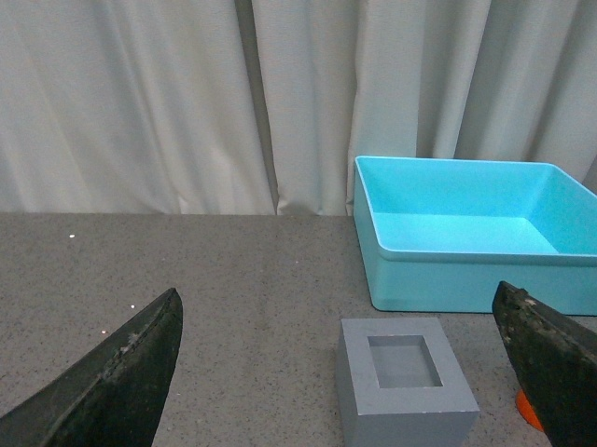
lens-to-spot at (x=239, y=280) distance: 491 millimetres.
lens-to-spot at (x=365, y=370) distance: 293 millimetres.
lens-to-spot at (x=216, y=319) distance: 434 millimetres.
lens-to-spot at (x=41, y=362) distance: 381 millimetres.
